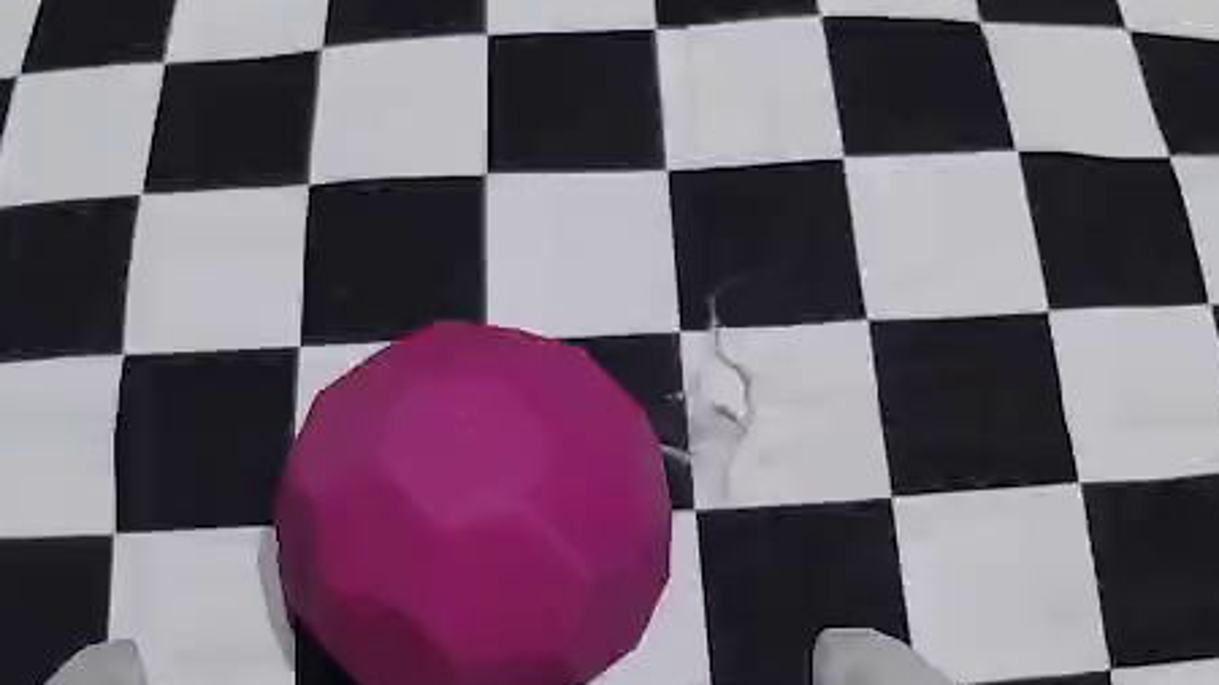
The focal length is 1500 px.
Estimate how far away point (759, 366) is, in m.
0.155
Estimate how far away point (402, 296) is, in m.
0.156
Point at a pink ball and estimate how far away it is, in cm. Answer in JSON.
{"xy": [472, 499], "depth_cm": 11.3}
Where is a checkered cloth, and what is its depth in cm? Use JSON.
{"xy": [1022, 106], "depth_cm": 16.9}
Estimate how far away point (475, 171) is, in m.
0.162
